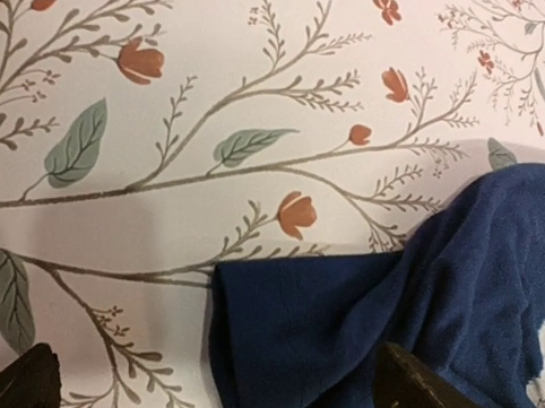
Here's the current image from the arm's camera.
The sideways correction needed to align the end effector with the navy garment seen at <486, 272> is one hundred twenty millimetres to the right.
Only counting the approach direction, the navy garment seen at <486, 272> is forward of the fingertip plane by forty-five millimetres.
